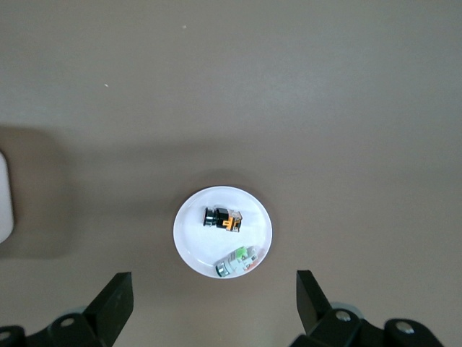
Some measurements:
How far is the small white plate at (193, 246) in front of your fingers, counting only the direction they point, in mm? approx. 367 millimetres
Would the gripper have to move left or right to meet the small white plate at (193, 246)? left
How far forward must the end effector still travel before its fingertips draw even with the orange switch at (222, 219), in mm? approx. 325 millimetres
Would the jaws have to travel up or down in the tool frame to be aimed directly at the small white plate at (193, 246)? down
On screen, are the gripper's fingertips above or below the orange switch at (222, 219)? below
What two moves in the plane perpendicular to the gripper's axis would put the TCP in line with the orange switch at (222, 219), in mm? left by 4 millimetres; down by 57 millimetres
